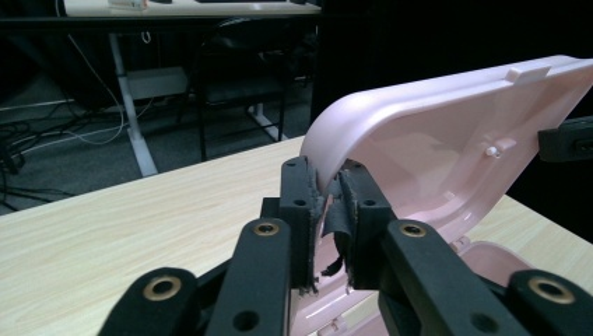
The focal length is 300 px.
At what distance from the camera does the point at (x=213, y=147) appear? 1.716 metres
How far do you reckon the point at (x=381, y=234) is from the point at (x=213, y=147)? 1.715 metres
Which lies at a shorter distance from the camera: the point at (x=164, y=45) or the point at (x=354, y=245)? the point at (x=354, y=245)
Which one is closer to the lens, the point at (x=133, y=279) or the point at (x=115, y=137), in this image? the point at (x=133, y=279)
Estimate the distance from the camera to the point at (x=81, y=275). 0.349 metres
